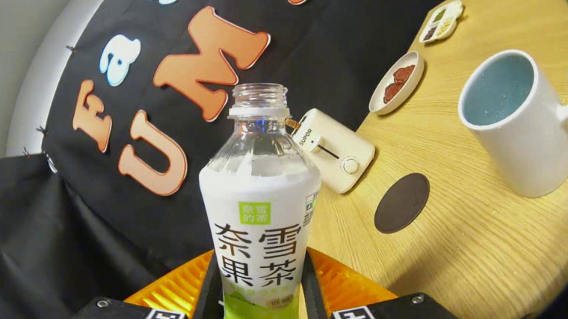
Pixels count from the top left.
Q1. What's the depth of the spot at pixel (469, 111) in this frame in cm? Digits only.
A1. 11.0

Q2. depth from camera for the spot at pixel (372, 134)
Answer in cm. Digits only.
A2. 48.6

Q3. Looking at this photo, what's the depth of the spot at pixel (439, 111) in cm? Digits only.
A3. 28.0

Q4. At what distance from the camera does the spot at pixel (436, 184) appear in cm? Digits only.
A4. 21.0

